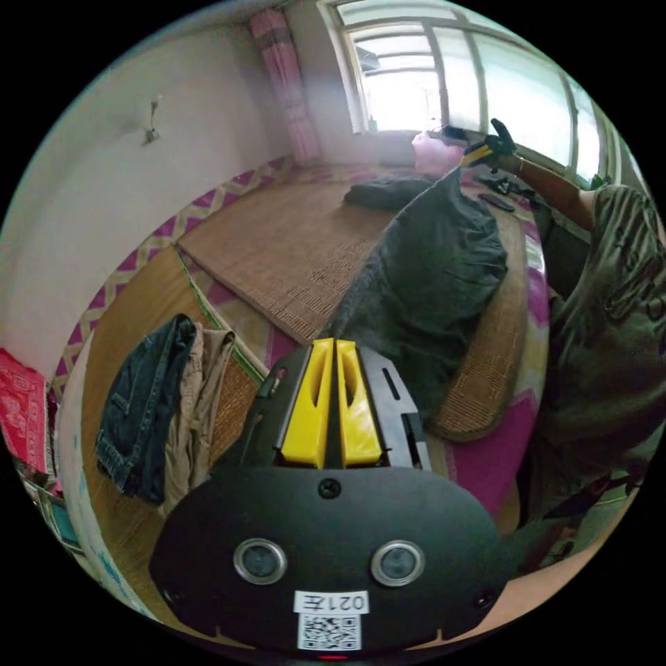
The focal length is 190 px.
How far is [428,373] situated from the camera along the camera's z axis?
1.266 feet

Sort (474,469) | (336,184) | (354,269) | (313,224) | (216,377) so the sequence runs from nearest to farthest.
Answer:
1. (474,469)
2. (216,377)
3. (354,269)
4. (313,224)
5. (336,184)

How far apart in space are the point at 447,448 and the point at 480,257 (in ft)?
2.044

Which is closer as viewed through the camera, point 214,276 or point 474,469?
point 474,469

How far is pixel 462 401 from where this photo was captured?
346 millimetres

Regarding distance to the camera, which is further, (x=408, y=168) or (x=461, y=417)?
(x=408, y=168)

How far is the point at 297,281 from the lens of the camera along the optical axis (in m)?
0.637

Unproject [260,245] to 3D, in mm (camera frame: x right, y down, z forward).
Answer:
(-378, -460, 865)

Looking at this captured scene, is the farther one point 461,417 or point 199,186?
point 199,186

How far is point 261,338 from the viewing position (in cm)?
54.6

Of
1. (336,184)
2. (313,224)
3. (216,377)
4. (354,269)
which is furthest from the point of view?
(336,184)

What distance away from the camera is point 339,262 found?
2.146 feet

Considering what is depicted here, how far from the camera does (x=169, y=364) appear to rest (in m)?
0.392

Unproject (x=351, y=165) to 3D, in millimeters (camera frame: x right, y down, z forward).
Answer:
(160, -1943, 1691)

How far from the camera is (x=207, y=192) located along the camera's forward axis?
1.556 meters

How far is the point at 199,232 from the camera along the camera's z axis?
54.50 inches

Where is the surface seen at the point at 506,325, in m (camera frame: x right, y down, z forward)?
(0.454, -0.035, 0.411)

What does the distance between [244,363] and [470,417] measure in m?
0.534

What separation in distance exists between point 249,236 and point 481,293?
1.140 meters

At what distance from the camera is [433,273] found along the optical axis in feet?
1.733

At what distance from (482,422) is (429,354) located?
0.184m

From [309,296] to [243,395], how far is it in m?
0.337

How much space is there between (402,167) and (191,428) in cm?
242.6
